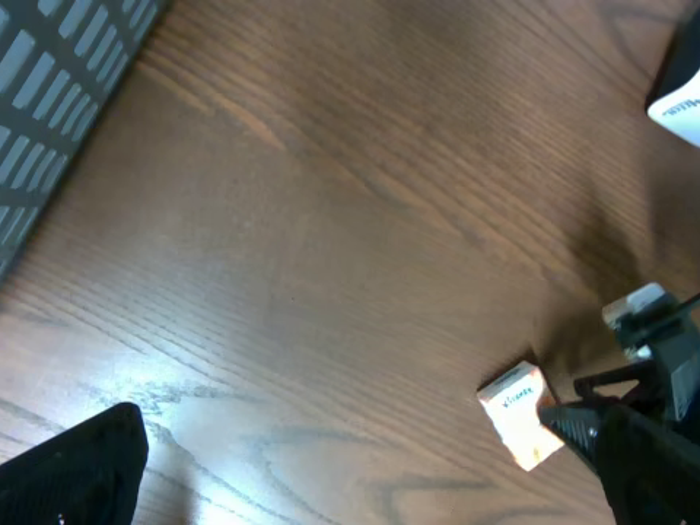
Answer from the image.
Operator: Say the depth of pixel (451, 51).
Robot: It's roughly 39.2 centimeters from the lens.
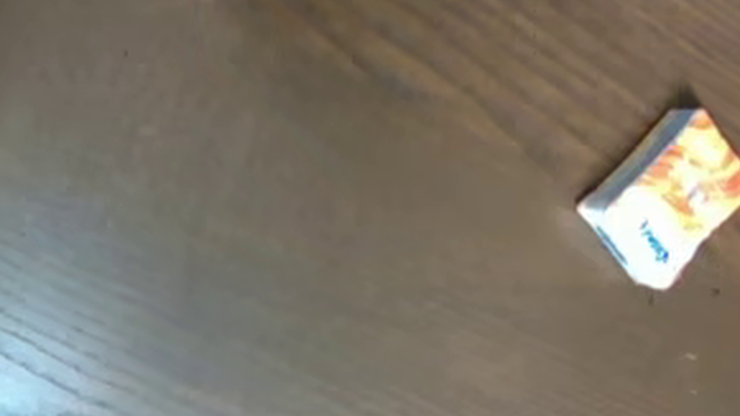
Operator: Say the depth of pixel (42, 327).
Robot: It's roughly 35.1 centimeters from the lens.
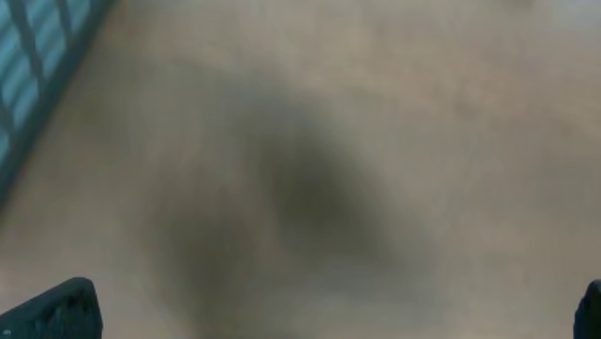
Operator: Say the depth of pixel (367, 17).
Robot: It's roughly 42.1 centimeters from the lens.
